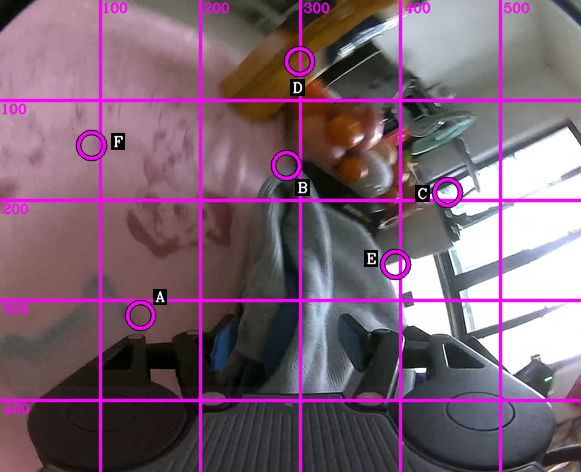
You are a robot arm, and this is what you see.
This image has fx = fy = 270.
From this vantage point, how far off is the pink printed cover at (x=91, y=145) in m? 0.161
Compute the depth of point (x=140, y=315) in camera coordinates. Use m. 0.159
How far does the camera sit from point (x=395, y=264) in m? 0.483
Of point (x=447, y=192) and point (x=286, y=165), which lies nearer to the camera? point (x=286, y=165)
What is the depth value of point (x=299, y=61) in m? 0.248
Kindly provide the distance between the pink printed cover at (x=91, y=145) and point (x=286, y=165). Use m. 0.236
